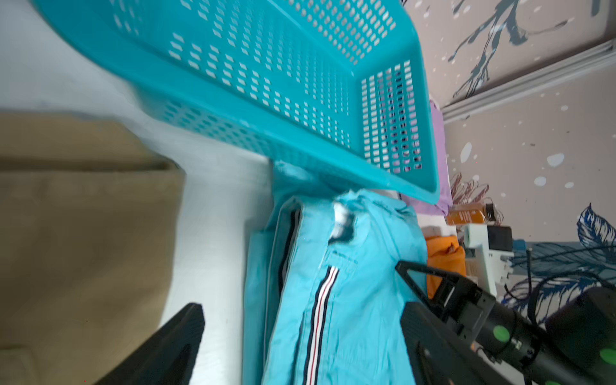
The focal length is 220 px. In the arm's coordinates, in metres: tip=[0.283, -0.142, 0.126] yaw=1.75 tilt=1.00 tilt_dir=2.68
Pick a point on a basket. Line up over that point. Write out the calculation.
Basket: at (294, 79)
Where the gripper would land: (210, 284)
Offset right in the picture ≈ 0.077 m
Offset up in the picture ≈ 0.226 m
Picture right, in the arm's axes = (cos(yaw), sin(yaw)) = (cos(1.75), sin(1.75)) = (-0.178, 0.984)
Picture up, in the arm's axes = (-sin(yaw), cos(yaw)) = (-0.984, -0.178)
Move = offset right · picture right + offset up · picture up = 0.077 · (-0.178, 0.984) + 0.226 · (-0.984, -0.178) = (-0.236, 0.036) m
New position = tip + move = (0.283, -0.142) + (-0.236, 0.036) = (0.047, -0.106) m
Distance to move = √((-0.236)² + 0.036²) = 0.239 m
Lined up before moving (within 0.02 m)? 0.239 ≥ 0.02, so no
